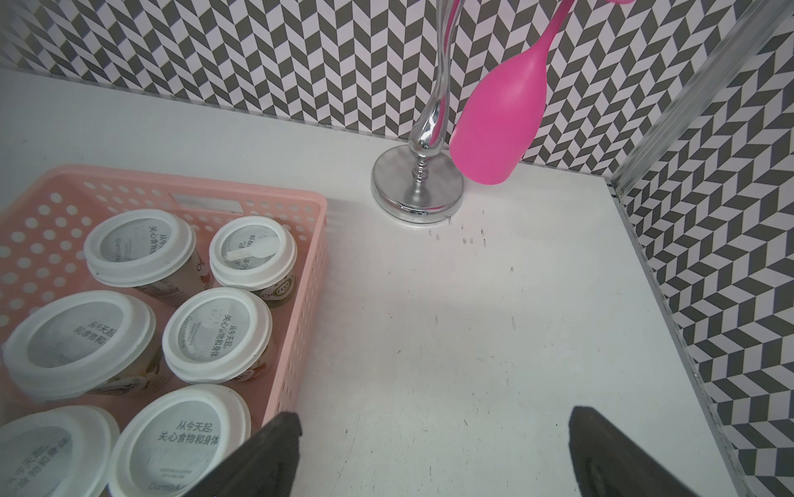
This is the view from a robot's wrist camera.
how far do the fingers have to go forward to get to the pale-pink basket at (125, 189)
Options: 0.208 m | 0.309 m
0.208 m
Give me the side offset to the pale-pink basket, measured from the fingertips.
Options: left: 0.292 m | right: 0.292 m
left: 0.292 m
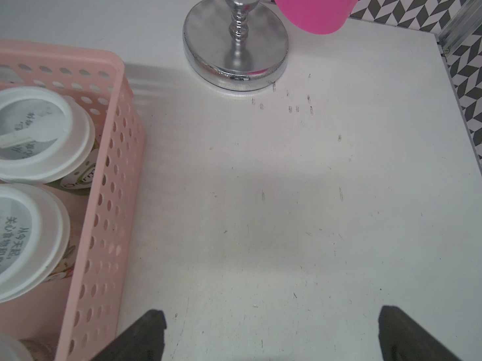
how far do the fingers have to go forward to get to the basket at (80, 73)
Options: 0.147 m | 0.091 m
0.147 m
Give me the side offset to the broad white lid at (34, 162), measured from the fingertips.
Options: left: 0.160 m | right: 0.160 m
left: 0.160 m
